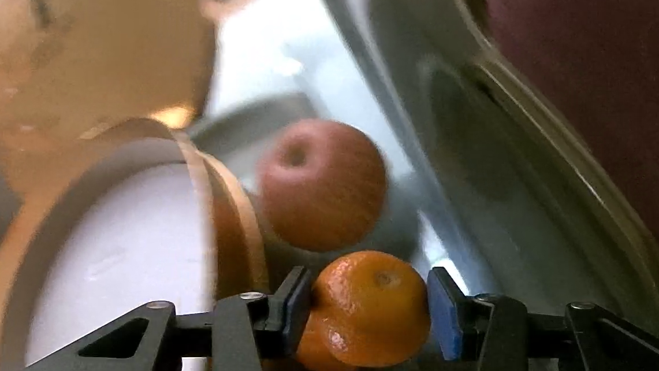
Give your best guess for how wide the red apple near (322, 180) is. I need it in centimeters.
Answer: 7.1 centimeters
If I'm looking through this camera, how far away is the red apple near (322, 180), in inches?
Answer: 8.8 inches
